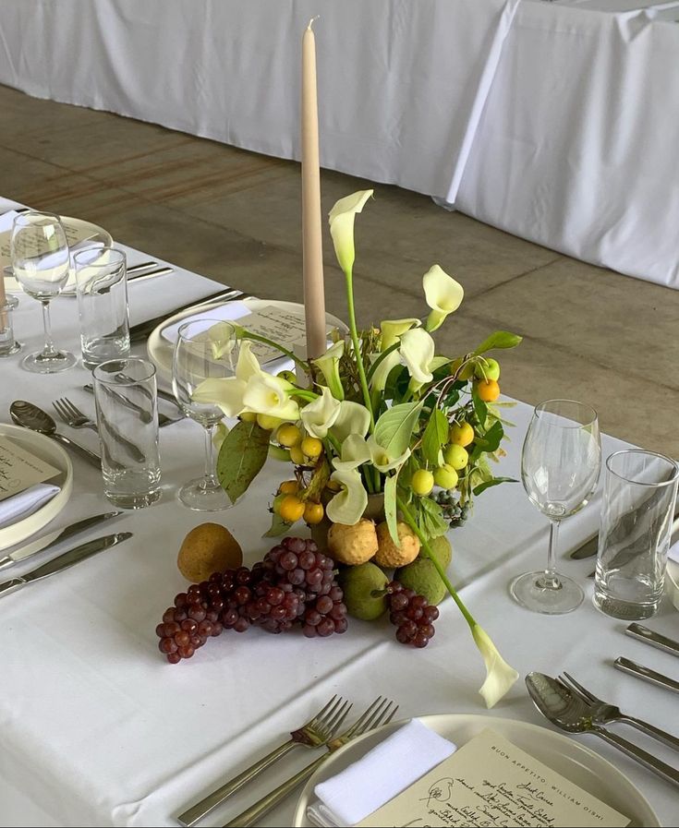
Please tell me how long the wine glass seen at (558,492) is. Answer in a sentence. The length of the wine glass seen at (558,492) is about 0.19 m.
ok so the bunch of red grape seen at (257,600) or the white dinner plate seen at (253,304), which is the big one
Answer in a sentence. Of the bunch of red grape seen at (257,600) and the white dinner plate seen at (253,304), the object with the longer maximum extent is the white dinner plate.
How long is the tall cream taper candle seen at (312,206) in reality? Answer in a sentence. The estimated length of the tall cream taper candle seen at (312,206) is 0.30 m.
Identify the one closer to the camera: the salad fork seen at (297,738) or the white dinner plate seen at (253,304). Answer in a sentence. The nearer to the camera, of the salad fork seen at (297,738) and the white dinner plate seen at (253,304), is the salad fork.
